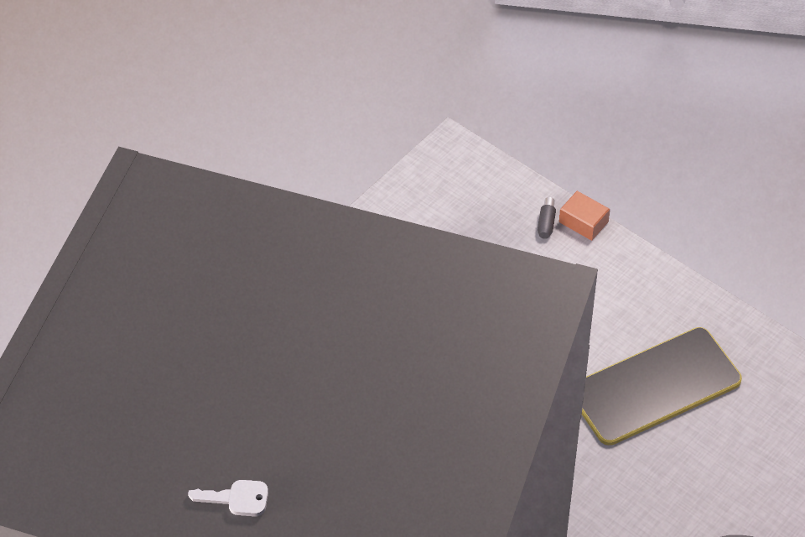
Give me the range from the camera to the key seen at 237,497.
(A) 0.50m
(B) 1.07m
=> B
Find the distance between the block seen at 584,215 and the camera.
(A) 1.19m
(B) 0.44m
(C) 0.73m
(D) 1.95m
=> D
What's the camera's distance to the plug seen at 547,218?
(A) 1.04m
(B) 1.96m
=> B
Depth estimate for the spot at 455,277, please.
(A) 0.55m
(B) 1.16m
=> B
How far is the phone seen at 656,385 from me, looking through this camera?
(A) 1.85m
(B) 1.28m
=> A
